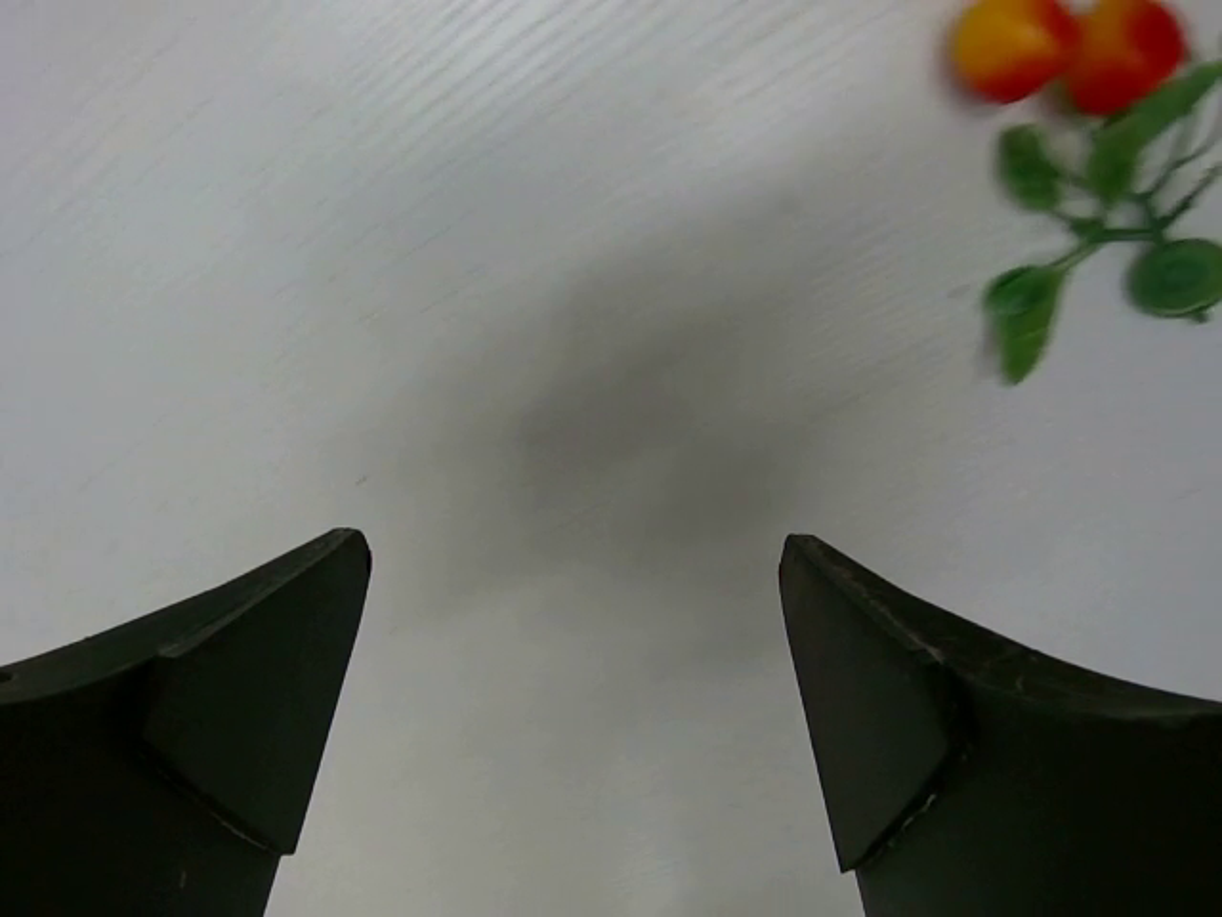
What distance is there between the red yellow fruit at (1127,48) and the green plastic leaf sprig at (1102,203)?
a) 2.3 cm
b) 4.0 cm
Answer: b)
